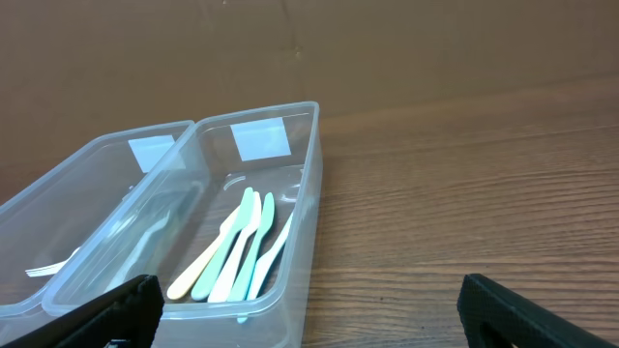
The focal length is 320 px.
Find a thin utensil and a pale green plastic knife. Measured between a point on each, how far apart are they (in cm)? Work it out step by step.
Thin utensil: at (179, 288), depth ≈ 33.3 cm
Pale green plastic knife: at (207, 279), depth ≈ 33.4 cm
Gap across the image ≈ 3.1 cm
Depth gap = 33.4 − 33.3 = 0.1 cm
Distance = √(gap across the image² + depth gap²) = √(3.1² + 0.1²) = 3.1 cm
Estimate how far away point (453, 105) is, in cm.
56.4
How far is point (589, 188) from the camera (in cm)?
34.1
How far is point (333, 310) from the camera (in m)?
0.283
